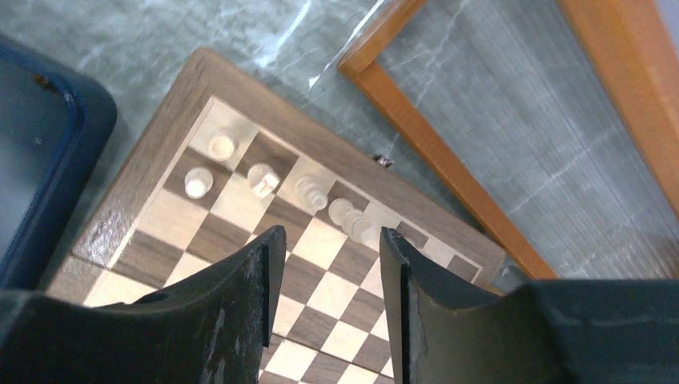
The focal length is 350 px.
Prompt: Which direction and how far sideways to align the fingertips with the board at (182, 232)?
[a] right 9.6 centimetres
[b] left 9.6 centimetres
Response: b

Prompt: How much more must the gripper move forward for its fingers to be level with the dark blue tray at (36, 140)?
[a] 7.0 centimetres
[b] 3.3 centimetres
Response: a

Prompt: What is the depth gap between the gripper fingertips and the board, along the approach direction only?
[a] 7.7 centimetres
[b] 3.7 centimetres
Response: b

Prompt: How big is the sideways gap from the hand to the dark blue tray, and which way?
[a] left 17.6 centimetres
[b] right 17.6 centimetres
Response: a

